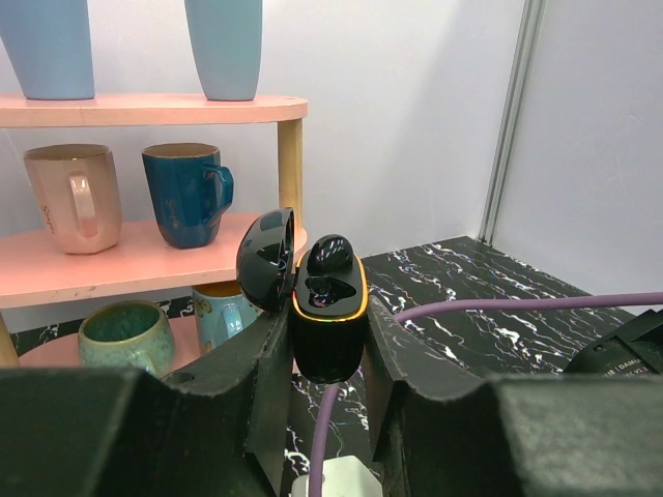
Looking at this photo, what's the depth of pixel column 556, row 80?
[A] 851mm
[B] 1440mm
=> [A]
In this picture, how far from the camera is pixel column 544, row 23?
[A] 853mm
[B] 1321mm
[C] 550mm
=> [A]
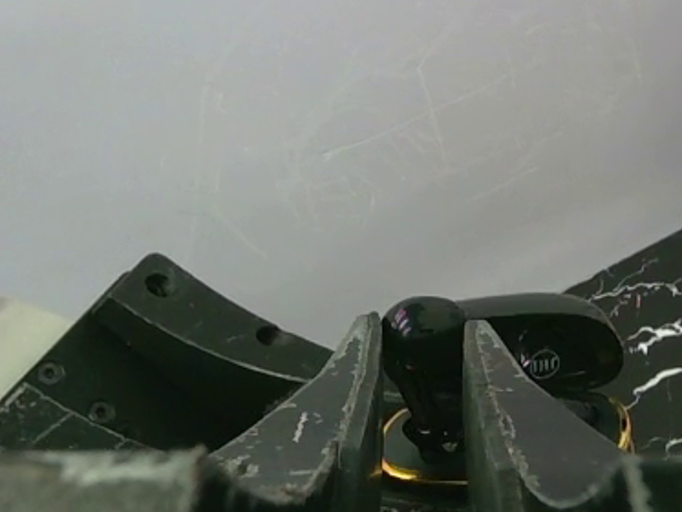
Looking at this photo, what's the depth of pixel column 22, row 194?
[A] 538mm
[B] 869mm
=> [A]
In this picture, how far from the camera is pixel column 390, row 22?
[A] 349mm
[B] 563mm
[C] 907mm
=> [B]
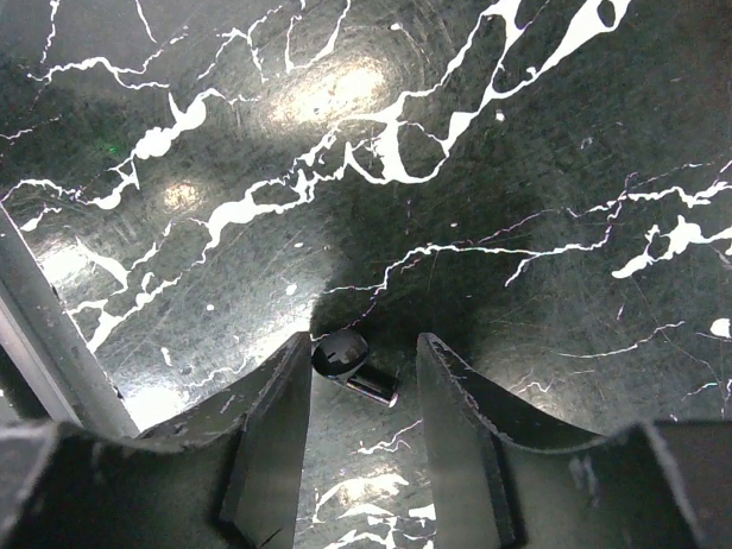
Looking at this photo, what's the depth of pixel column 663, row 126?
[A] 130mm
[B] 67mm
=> [A]
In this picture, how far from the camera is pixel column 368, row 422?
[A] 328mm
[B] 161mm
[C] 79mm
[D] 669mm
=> [B]
